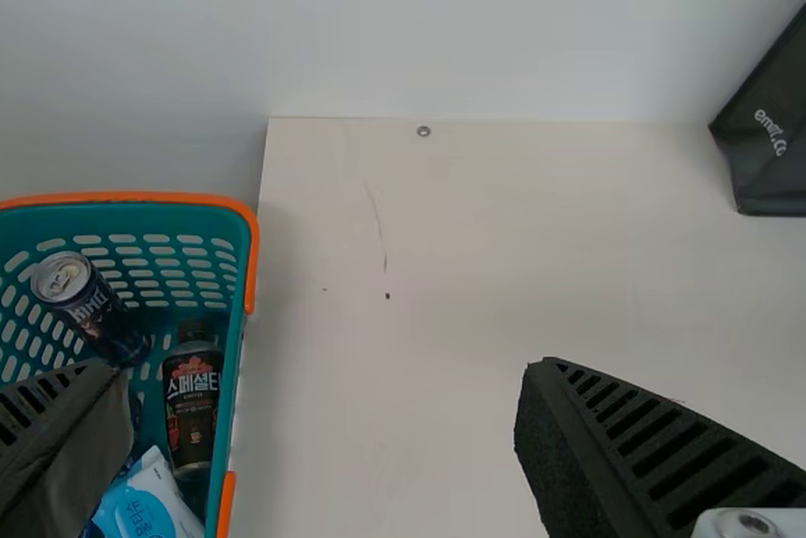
The can near 68,285 has a width of five centimetres.
The camera depth at the blue-white packet near 142,516 is forty-nine centimetres.
The dark bottle near 191,368 is at a depth of fifty-four centimetres.
The basket appears at a camera distance of fifty-four centimetres.
